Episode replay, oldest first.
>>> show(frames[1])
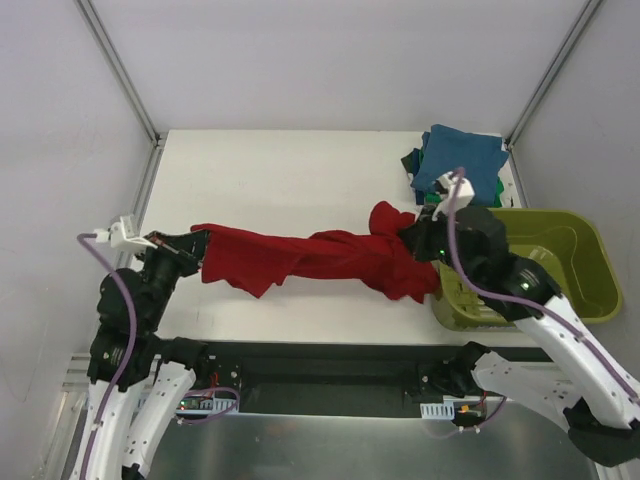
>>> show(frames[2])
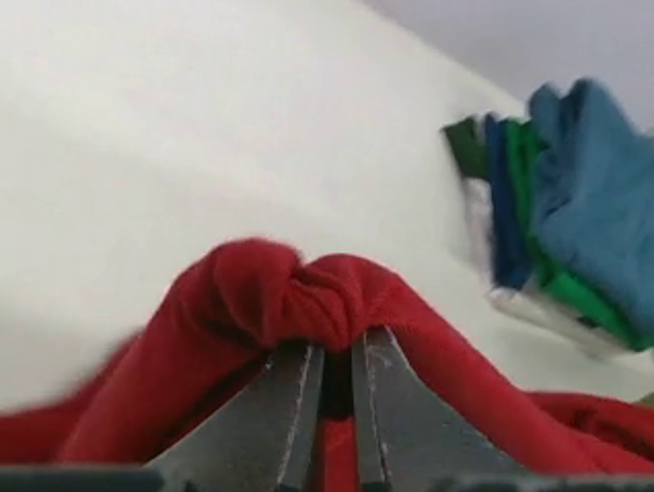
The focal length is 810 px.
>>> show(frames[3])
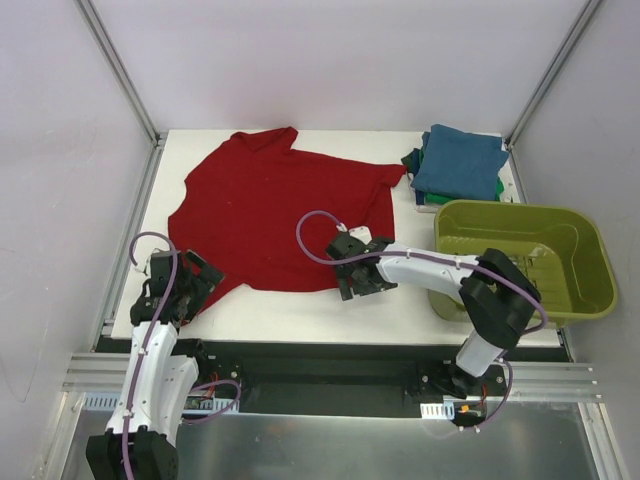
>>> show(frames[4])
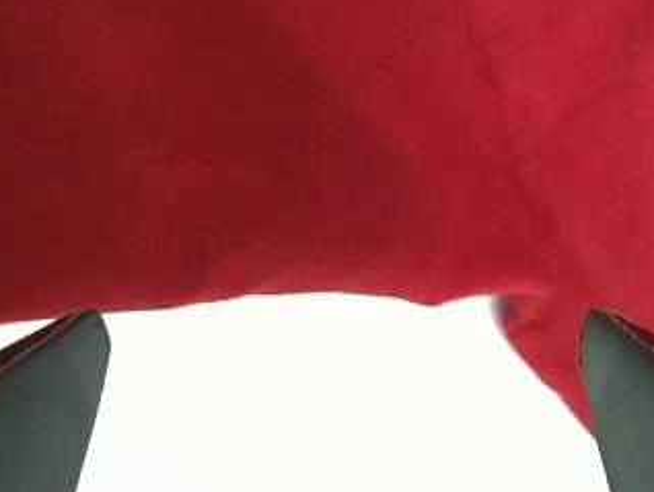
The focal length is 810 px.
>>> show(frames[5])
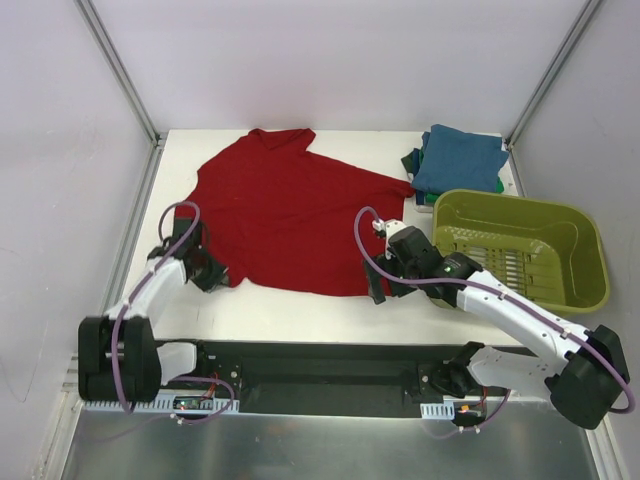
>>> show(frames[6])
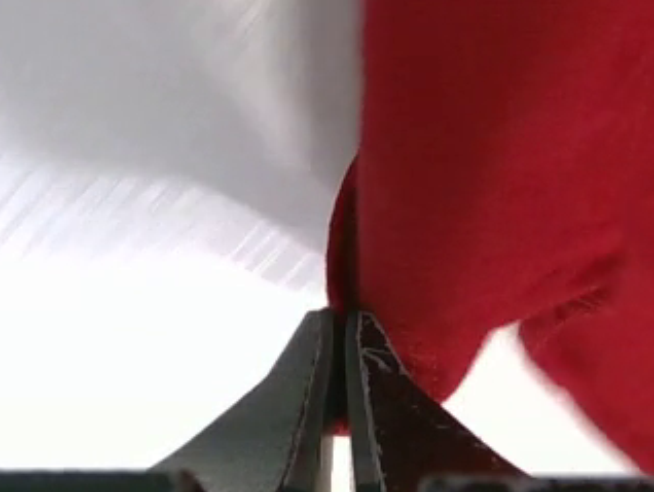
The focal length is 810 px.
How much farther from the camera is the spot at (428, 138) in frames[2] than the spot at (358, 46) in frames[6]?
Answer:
27 inches
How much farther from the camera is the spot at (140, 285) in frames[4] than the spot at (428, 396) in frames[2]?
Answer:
3 inches
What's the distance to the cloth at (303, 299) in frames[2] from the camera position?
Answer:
around 5 inches
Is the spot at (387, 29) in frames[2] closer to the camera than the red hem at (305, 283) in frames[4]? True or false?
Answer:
false
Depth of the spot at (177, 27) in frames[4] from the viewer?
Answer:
around 6 inches
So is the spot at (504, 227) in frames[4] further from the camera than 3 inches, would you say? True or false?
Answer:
true
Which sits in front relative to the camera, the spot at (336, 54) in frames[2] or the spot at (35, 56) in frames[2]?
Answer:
the spot at (35, 56) in frames[2]
